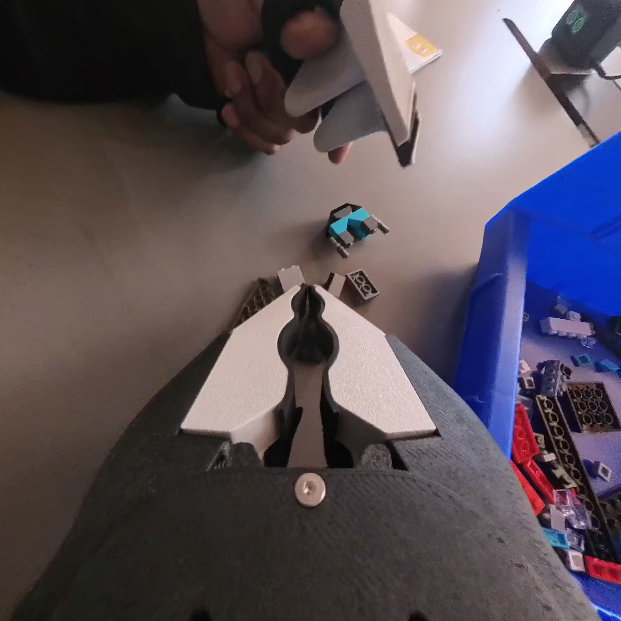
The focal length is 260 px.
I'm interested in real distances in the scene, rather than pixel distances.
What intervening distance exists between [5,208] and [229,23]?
19.5 centimetres

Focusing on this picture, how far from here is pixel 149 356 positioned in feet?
0.53

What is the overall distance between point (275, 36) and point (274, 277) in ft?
0.43

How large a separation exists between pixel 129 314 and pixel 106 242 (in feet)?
0.19

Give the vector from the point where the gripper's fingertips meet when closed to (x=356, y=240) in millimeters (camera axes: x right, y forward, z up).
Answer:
(38, 57, 41)

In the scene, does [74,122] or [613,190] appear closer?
[613,190]

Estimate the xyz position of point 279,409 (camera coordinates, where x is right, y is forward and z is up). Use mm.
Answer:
(-8, 70, -27)

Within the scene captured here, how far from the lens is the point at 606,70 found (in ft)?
1.15

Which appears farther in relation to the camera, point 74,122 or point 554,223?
point 74,122

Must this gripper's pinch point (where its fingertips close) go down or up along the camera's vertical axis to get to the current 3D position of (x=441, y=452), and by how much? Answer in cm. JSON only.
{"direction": "down", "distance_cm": 4.8}

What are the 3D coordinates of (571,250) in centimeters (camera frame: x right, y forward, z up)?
(18.3, 18.3, 4.2)

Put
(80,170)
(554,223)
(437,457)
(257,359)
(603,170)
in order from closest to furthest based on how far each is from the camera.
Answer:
1. (437,457)
2. (257,359)
3. (603,170)
4. (554,223)
5. (80,170)

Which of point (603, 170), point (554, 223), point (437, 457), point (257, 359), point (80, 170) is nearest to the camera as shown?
point (437, 457)

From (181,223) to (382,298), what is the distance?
161mm

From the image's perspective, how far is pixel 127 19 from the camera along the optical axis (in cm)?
17.7

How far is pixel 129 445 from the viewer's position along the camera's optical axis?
6.0 centimetres

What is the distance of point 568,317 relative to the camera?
0.667 feet

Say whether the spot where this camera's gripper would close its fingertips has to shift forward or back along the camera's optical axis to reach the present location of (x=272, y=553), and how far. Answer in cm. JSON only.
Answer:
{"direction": "back", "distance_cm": 11.0}

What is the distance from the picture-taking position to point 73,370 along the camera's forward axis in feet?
0.50

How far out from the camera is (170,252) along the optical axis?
0.19 m

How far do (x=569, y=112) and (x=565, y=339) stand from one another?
32.0 cm

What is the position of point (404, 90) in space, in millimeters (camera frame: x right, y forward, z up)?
(41, 114, 96)

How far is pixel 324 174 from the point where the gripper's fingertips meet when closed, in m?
0.13

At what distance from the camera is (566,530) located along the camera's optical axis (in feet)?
0.49

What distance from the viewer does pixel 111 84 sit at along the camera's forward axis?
21.3cm

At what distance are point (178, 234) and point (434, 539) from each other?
0.21 meters
